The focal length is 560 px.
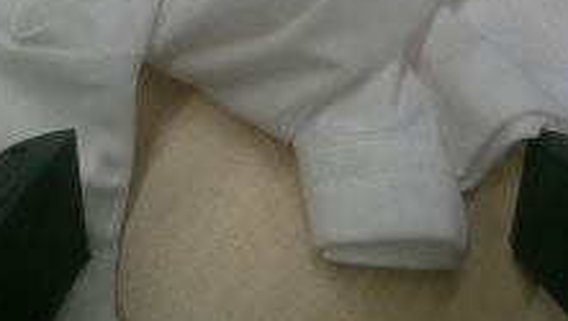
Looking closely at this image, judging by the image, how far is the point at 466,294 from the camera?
9.7 centimetres

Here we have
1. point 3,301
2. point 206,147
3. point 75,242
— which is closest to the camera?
point 3,301

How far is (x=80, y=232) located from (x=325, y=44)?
5.4cm

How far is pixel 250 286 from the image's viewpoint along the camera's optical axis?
0.313ft

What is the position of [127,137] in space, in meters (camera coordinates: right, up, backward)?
(-0.029, 0.004, -0.101)

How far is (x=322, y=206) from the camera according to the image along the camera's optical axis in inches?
3.70

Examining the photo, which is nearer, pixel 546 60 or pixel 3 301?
pixel 3 301

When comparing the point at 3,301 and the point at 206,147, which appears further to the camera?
the point at 206,147

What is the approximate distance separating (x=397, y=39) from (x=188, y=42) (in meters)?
0.040

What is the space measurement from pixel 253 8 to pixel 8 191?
54 millimetres

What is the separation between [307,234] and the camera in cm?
9.9

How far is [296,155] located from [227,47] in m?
0.024

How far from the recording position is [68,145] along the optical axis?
86 millimetres

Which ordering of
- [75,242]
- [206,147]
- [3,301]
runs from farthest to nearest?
[206,147], [75,242], [3,301]

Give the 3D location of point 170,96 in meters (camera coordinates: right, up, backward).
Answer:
(-0.024, 0.014, -0.117)

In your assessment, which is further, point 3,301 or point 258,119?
point 258,119

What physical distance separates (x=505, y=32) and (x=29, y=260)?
0.107 metres

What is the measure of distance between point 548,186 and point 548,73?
3.9 cm

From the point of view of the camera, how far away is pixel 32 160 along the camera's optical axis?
0.080 meters

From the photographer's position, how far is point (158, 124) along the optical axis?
113 millimetres

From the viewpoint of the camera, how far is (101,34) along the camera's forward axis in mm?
103

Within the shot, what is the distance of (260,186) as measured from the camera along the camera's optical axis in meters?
0.105

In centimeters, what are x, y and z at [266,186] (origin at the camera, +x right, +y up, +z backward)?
(-0.4, -0.5, -10.5)
